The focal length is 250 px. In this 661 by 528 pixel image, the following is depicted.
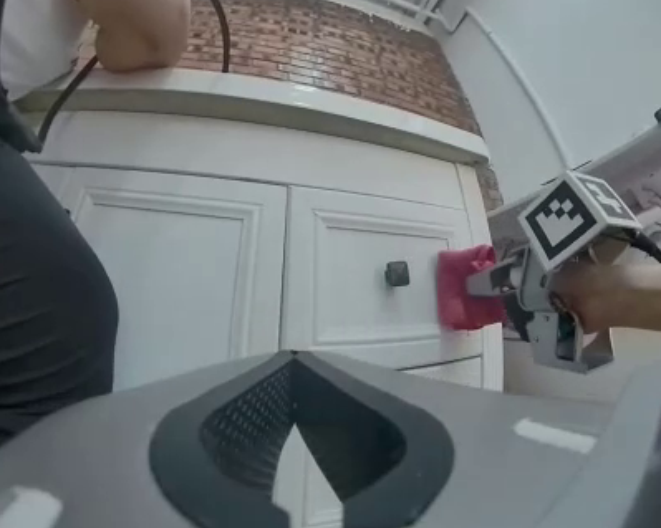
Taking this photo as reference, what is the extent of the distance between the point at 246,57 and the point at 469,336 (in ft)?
4.37

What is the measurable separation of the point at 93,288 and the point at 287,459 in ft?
0.82

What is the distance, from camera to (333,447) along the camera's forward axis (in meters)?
0.09

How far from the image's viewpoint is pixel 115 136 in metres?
0.23

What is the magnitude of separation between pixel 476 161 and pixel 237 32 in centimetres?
132.4

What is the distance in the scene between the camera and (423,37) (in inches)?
58.96

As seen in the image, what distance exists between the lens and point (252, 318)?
254 millimetres

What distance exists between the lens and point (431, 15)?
1.45 metres

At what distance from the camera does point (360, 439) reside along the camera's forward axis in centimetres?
7.6

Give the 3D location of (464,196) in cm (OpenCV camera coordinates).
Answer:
(23.1, -11.0, 39.7)

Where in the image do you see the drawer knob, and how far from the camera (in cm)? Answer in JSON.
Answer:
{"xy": [395, 275], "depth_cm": 30.3}

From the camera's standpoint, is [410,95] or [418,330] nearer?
[418,330]

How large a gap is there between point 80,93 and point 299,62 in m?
1.13

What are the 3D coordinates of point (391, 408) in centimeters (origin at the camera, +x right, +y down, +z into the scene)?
(1.9, 4.3, 7.1)

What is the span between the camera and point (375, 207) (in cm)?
33.0

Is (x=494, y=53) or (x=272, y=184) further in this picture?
(x=494, y=53)

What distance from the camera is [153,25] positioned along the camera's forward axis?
0.15m

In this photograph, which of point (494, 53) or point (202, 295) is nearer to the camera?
point (202, 295)
